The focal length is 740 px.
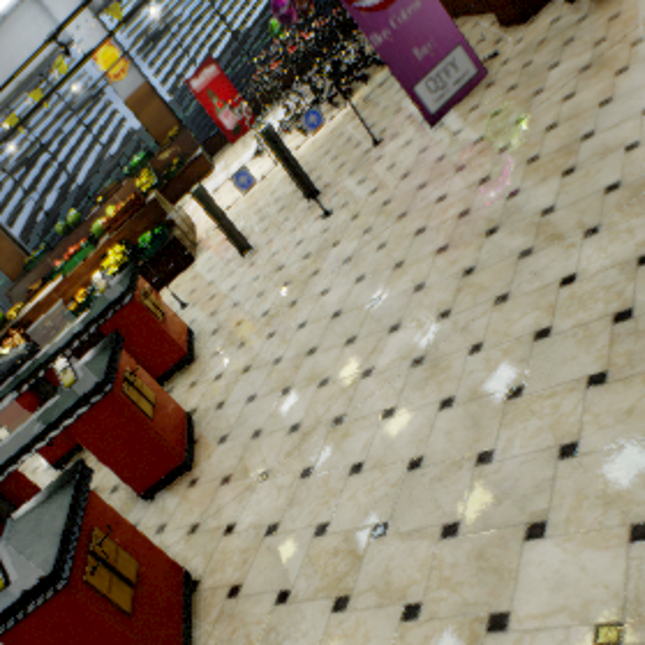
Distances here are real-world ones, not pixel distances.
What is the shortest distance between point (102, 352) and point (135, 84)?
1367 cm

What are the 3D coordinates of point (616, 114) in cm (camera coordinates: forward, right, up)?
(573, 206, 139)

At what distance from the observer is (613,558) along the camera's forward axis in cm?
263

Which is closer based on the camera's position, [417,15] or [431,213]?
[431,213]

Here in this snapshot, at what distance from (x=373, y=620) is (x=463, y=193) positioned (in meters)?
4.19

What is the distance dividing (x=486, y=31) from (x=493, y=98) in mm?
2749

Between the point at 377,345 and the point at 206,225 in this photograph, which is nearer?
the point at 377,345

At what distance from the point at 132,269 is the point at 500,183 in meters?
3.90

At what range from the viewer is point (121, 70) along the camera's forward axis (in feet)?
60.1

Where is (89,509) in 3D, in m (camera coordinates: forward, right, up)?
(3.85, -1.27, -1.02)

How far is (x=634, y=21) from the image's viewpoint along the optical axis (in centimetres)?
698

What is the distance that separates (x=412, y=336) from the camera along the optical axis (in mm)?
5042

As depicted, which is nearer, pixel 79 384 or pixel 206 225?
pixel 79 384

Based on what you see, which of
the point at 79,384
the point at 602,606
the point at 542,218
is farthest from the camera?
the point at 79,384

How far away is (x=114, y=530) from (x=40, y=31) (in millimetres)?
16807

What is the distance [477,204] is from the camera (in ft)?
20.0

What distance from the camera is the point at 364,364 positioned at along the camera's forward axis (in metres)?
5.18

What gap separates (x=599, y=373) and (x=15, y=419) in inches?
241

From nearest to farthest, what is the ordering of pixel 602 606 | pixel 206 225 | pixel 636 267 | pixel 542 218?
pixel 602 606
pixel 636 267
pixel 542 218
pixel 206 225

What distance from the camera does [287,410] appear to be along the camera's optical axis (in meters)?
5.38

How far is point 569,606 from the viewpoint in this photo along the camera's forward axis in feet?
8.42

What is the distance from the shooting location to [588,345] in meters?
3.76

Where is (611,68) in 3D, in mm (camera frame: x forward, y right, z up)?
(6494, 2273, 1912)
